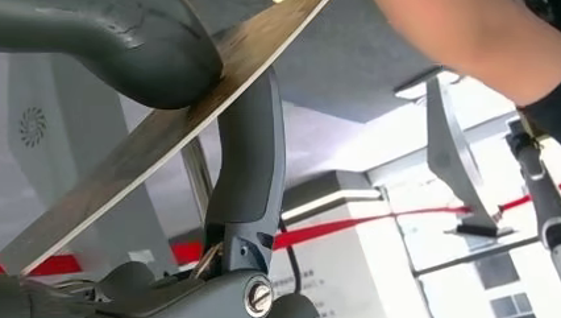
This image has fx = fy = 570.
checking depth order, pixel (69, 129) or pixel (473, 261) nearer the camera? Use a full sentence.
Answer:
Of pixel (69, 129) and pixel (473, 261), the lower depth value goes to pixel (69, 129).
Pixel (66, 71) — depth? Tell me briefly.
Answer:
By my estimate, pixel (66, 71) is 1.21 m from the camera.
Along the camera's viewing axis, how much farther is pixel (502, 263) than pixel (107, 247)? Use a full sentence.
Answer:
The additional distance from the camera to pixel (502, 263), beyond pixel (107, 247), is 4.67 m.
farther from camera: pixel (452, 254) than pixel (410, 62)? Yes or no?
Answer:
yes
